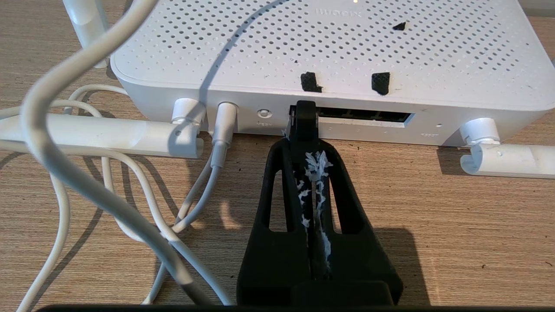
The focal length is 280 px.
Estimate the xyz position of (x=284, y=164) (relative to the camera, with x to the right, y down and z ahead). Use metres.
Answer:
(0.002, 0.002, 0.103)

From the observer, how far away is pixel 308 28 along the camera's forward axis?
0.127m

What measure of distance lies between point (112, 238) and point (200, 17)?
10.6 cm

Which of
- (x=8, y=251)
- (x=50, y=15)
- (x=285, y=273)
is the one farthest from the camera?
(x=50, y=15)

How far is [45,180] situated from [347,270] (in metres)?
0.141

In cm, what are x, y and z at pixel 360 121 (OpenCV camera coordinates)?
(3.8, -1.8, 13.1)

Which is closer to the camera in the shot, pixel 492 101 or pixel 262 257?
pixel 262 257

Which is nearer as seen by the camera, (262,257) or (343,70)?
(262,257)

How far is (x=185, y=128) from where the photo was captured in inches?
4.49

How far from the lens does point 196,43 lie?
0.121 meters

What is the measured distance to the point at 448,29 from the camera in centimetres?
13.2

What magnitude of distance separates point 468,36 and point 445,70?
2.7 cm

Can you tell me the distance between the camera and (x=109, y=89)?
0.497 feet

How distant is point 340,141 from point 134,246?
10.8 cm

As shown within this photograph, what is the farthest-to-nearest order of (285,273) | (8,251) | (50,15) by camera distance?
(50,15)
(8,251)
(285,273)

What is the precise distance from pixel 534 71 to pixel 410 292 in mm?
113

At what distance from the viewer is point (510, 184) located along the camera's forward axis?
13.8cm

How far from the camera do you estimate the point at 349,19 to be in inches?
5.16

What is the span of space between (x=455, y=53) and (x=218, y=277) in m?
0.143

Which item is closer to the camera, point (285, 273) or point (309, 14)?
point (285, 273)

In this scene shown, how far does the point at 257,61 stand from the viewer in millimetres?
118

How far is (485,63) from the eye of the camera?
125 millimetres

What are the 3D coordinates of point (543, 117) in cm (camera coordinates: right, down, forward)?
(15.0, -2.4, 15.7)
